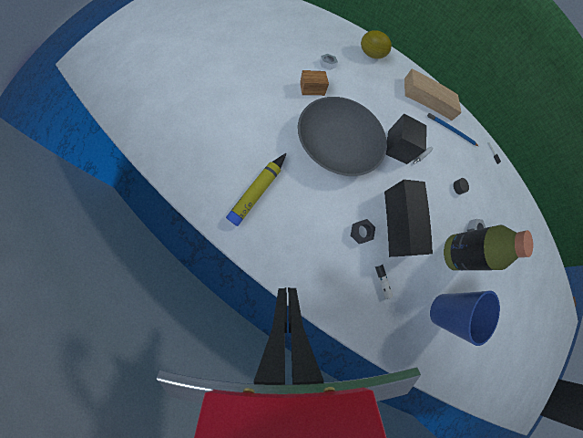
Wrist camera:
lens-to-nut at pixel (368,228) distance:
26.4 cm
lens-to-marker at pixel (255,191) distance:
24.9 cm
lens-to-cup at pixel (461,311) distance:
19.6 cm
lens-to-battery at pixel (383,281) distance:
25.2 cm
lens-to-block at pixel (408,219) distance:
22.7 cm
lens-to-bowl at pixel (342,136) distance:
28.8 cm
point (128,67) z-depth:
28.6 cm
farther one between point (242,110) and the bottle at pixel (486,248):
point (242,110)
